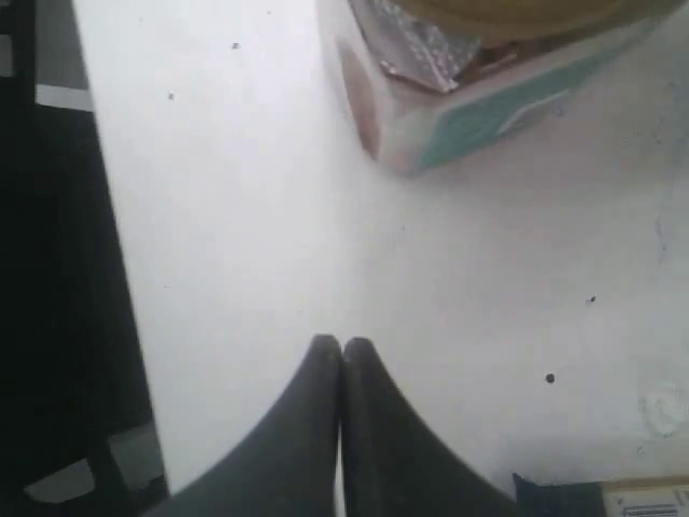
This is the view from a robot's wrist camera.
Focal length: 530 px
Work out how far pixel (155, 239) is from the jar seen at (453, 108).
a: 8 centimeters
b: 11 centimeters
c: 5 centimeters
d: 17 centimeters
d

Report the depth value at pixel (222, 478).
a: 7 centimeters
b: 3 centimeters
a

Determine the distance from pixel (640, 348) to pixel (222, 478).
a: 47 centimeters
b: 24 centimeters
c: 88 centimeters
b

